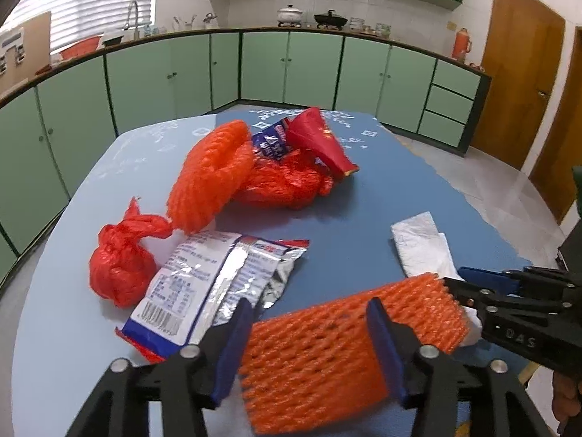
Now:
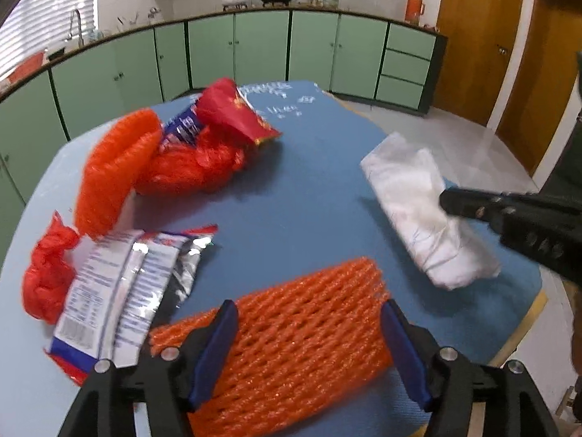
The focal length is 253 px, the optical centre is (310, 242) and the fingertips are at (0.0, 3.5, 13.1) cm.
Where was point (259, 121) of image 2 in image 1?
[344, 153]
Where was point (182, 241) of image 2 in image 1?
[282, 250]
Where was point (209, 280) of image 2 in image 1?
[295, 287]
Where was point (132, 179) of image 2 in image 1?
[237, 185]
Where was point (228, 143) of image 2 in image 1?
[315, 168]
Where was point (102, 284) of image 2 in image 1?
[195, 277]
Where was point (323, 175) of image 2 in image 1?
[392, 210]
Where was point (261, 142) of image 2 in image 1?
[349, 173]
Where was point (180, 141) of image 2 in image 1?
[265, 157]
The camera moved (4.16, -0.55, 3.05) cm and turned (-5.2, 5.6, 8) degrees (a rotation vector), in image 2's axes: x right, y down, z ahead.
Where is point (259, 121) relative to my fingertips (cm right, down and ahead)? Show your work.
Match in image 1: (344, 153)
Lens distortion: too large to triangulate
Estimated depth ≈ 19.6 cm
Right of the camera ≈ -4.4 cm
Down from the camera ≈ -10.3 cm
Offset = (right, down, depth) - fingertips = (-4.4, -10.3, 19.6) - (0.0, 3.5, 13.1) = (-4.4, -13.8, 6.5) cm
Would closing now pinch that exact spot? no
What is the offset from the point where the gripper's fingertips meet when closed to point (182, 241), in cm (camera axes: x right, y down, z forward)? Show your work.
Match in image 1: (282, 250)
Lens distortion: too large to triangulate
Estimated depth ≈ 13.9 cm
Right of the camera ≈ -7.7 cm
Down from the camera ≈ 0.0 cm
Offset = (right, down, depth) - fingertips = (-7.7, 0.0, 13.9) - (0.0, 3.5, 13.1) = (-7.7, -3.5, 0.8) cm
Would closing now pinch that exact spot? no
